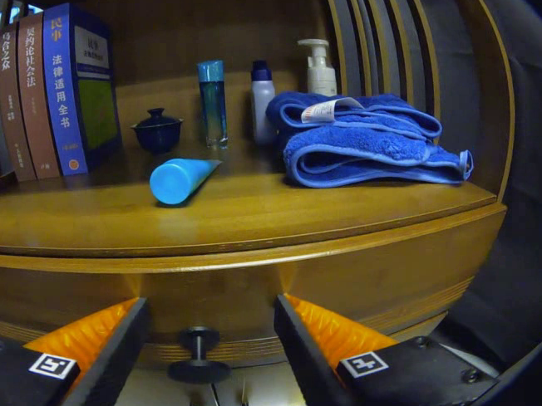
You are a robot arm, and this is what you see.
what depth is point (297, 214) at
In millimetres, please.

About 169 mm.

Identify whichever of point (174, 70) and point (179, 320) lies farther from the camera.

Point (174, 70).

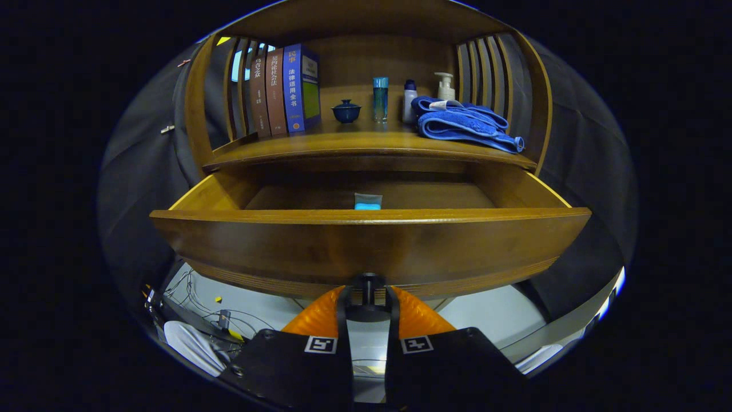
what depth is point (473, 309) at
In millimetres, please.

About 746 mm.

Identify whichever of point (348, 98) and point (445, 277) lies farther from the camera.

Point (348, 98).

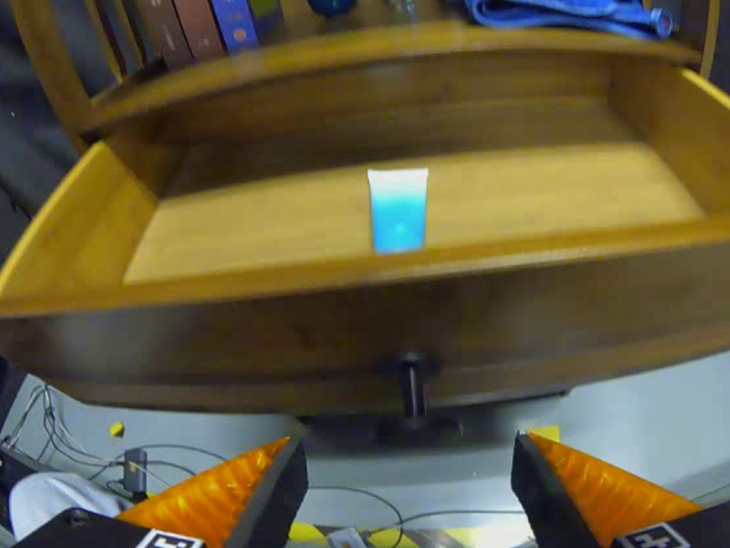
what depth is point (712, 362) at
In millimetres, please.

About 820 mm.

Identify whichever of point (588, 412) and point (628, 238) lies farther from the camera.

Point (588, 412).

